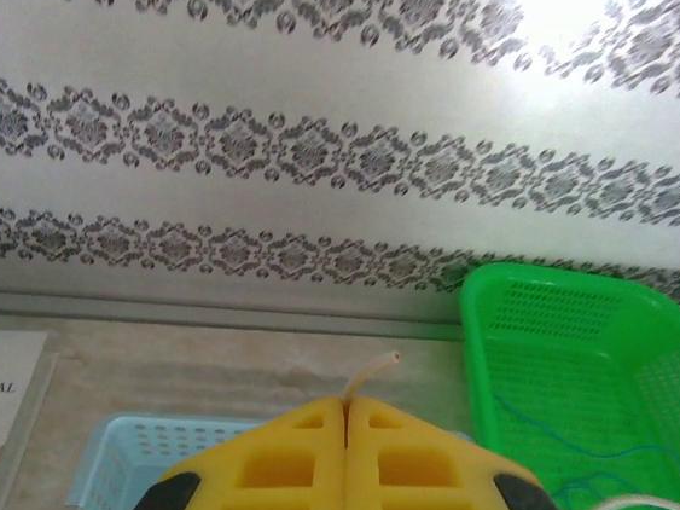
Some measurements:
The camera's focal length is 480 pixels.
Find the depth of the spot at (571, 404).
(A) 162 millimetres (B) 514 millimetres (C) 91 millimetres (D) 289 millimetres
(B)

The spot at (387, 386) vs the spot at (64, 204): how much deeper into the scene is the first?
(A) 138 millimetres (B) 65 millimetres
(B)

How far is the spot at (675, 65) from where the picture was taken?
(A) 1257 millimetres (B) 673 millimetres (C) 2348 millimetres (D) 360 millimetres
(D)

Depth estimate for the spot at (244, 347), please.
(A) 225 millimetres (B) 151 millimetres (C) 501 millimetres (D) 336 millimetres
(C)

Say the depth of the spot at (610, 24).
(A) 719 millimetres (B) 336 millimetres
(B)

how far is it the spot at (610, 24) to the spot at (64, 204)
(A) 473 millimetres (B) 852 millimetres
(A)

the depth at the spot at (580, 459)?
(A) 251 millimetres (B) 472 millimetres
(B)

